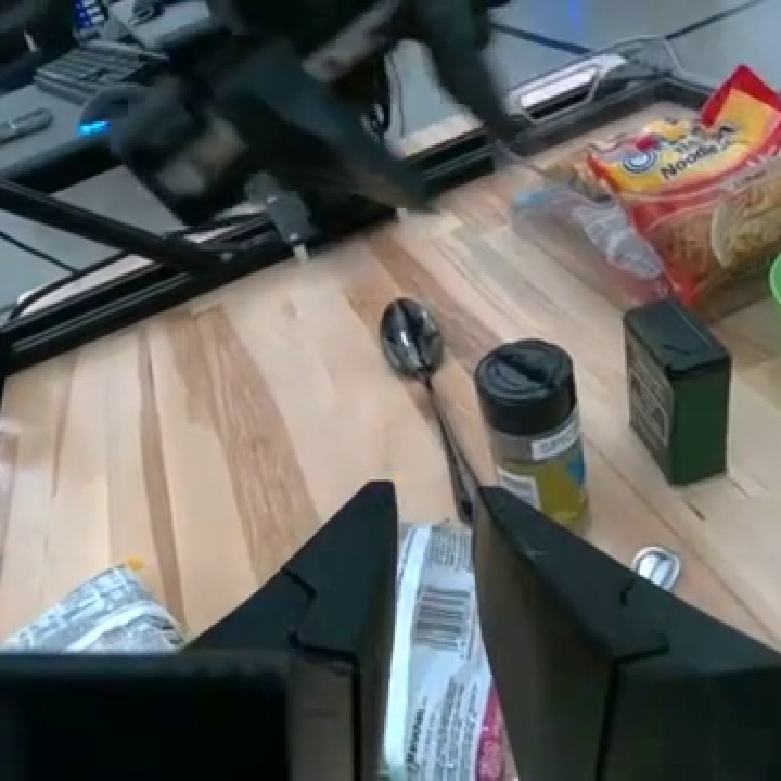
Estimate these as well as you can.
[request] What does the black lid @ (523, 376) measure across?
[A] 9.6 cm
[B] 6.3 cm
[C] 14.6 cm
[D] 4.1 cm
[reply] D
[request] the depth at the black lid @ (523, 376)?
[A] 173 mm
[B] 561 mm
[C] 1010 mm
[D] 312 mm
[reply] D
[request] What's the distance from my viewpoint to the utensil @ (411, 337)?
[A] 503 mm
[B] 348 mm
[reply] A
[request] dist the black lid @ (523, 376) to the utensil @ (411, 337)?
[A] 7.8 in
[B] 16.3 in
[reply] A
